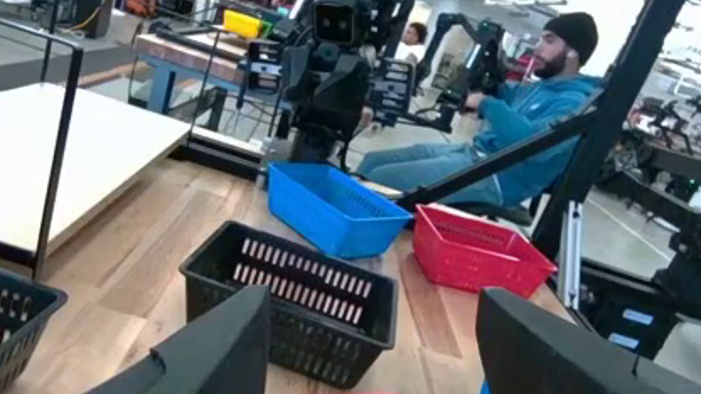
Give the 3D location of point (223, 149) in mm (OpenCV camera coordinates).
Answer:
(-188, -70, 802)

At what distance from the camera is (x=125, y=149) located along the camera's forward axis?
58.3 centimetres

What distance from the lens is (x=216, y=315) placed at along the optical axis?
0.285ft

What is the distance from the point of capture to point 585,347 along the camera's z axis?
7.7 cm

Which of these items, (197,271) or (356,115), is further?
(356,115)

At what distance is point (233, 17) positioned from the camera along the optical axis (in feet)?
7.435

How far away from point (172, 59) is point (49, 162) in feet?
4.510

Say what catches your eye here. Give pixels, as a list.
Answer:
- seated person (535, 96)

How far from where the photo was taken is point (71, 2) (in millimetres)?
3675

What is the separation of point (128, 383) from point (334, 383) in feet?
1.154

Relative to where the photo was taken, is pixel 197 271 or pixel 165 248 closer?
pixel 197 271

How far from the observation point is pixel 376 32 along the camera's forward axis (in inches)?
23.65

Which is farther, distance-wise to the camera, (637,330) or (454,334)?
(637,330)

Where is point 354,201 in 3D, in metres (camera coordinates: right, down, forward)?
(0.005, 0.006, 0.704)

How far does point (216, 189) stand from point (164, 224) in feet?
0.479

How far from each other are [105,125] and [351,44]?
1.004ft

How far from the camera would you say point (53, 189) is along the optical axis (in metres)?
0.339

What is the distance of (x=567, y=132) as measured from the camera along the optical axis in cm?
72.5
